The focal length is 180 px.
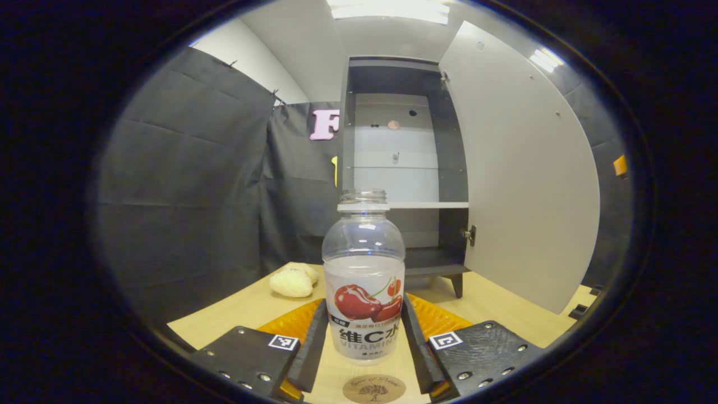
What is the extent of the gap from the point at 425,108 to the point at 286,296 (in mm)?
642

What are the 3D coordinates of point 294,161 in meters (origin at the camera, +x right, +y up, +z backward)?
(-0.363, 0.279, -0.943)

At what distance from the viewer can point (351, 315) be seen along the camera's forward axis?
0.092 metres

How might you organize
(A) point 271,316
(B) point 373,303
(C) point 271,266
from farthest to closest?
(C) point 271,266 > (A) point 271,316 > (B) point 373,303

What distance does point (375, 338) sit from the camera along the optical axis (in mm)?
92

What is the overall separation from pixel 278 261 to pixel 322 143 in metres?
0.778

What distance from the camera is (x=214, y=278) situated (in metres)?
0.538

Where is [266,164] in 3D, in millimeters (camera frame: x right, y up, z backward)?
(-535, 268, -921)

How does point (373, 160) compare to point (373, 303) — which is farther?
point (373, 160)

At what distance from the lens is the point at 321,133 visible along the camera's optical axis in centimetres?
93.7

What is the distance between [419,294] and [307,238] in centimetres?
68.3

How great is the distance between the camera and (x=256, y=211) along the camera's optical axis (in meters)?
0.878

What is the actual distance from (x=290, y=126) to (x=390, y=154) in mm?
852

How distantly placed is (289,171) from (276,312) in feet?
2.767

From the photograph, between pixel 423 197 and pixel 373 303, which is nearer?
pixel 373 303

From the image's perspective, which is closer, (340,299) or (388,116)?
(340,299)

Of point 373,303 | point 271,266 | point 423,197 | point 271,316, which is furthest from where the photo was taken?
point 271,266

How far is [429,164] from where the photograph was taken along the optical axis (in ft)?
1.356

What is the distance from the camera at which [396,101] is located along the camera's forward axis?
41.8 cm

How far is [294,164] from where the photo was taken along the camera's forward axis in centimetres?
94.0

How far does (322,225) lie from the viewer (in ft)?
2.962

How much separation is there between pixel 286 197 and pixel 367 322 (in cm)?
91.5

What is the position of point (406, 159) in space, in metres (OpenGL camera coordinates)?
(0.116, 0.128, -0.415)
